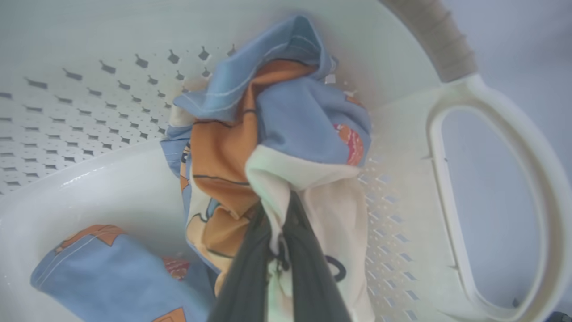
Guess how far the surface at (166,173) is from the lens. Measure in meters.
0.174 meters
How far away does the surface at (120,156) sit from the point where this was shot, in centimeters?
14.8 centimeters
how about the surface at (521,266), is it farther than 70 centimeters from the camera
No
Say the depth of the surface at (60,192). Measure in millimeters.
146 millimeters
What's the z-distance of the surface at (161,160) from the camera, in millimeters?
171 millimeters
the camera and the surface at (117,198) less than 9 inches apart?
Yes
